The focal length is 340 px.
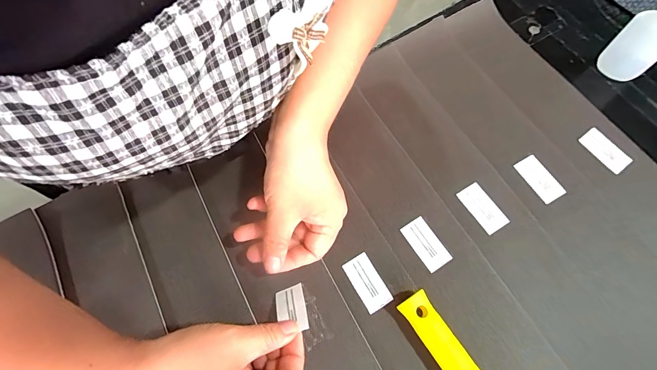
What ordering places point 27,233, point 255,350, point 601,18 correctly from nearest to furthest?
point 255,350, point 27,233, point 601,18

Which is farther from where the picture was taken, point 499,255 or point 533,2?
point 533,2

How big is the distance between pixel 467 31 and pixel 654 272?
12.93 inches

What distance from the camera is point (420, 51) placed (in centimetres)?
42.1

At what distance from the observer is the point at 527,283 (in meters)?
0.32

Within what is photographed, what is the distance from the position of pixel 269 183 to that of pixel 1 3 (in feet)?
0.59

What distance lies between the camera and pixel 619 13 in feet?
1.43

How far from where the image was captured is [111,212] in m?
0.35

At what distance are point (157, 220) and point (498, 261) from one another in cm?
34.0

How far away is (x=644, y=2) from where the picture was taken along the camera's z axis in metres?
0.42

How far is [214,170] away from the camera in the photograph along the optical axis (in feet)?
1.20

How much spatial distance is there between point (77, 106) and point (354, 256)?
247 millimetres

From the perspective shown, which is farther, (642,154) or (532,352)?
(642,154)

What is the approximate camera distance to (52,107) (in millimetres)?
144

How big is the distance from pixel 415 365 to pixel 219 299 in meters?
0.18

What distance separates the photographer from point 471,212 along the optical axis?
347 millimetres

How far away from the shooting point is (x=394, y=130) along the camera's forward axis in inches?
15.00

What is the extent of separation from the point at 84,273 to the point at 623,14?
68.8cm

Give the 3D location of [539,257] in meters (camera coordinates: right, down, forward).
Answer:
(0.203, 0.070, 0.327)

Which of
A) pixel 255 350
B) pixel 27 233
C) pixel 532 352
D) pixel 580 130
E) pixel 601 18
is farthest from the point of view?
pixel 601 18

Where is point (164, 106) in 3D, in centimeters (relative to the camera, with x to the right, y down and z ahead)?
(-8.7, -4.2, 18.1)

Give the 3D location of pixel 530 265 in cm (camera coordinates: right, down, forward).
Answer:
(19.2, 7.7, 32.5)

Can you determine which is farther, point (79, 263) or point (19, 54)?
point (79, 263)
